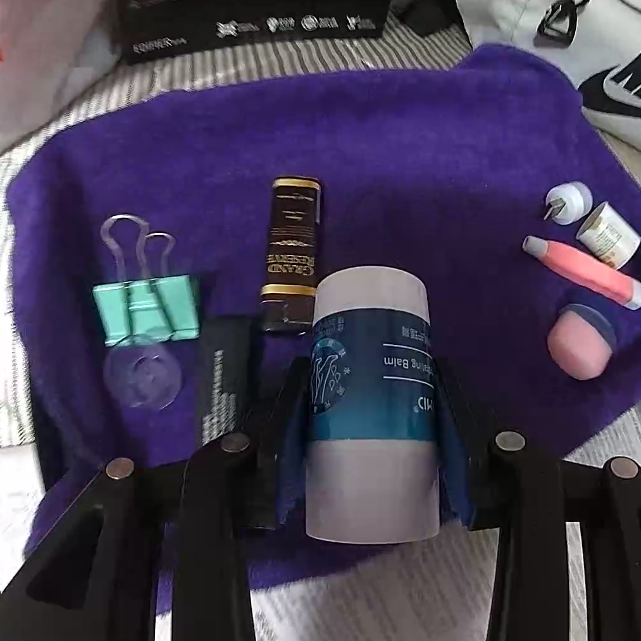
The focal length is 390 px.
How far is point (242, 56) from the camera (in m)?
0.246
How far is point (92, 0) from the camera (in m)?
0.159
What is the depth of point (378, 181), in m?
0.201
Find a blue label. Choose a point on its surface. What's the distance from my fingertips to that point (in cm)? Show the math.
Where the fingertips would meet: pixel (369, 370), depth ≈ 13.1 cm
Blue label: pixel (374, 373), depth ≈ 9.4 cm
Forward = object depth - fingertip depth = 9.4 - 13.1 = -3.7 cm
Right of the fingertips ≈ 0.1 cm
Down from the fingertips ≈ -0.9 cm
Distance = √(forward² + right² + down²) = √((-3.7)² + 0.1² + (-0.9)²) = 3.8 cm
